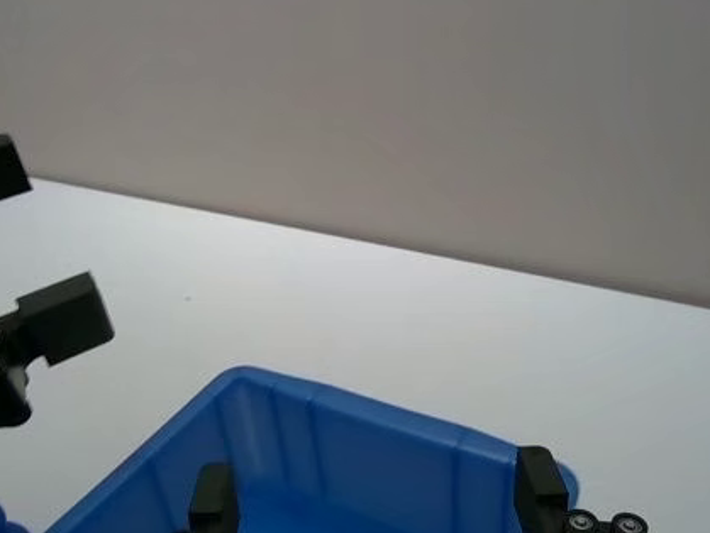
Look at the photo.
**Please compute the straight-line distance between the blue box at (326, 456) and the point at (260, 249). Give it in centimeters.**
30.2 centimeters

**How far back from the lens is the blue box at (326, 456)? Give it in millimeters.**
326 millimeters

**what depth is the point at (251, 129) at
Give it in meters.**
0.610 meters

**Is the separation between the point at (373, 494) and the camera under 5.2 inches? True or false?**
false

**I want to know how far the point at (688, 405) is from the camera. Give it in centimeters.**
39.0 centimeters

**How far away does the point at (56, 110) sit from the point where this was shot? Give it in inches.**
28.8 inches

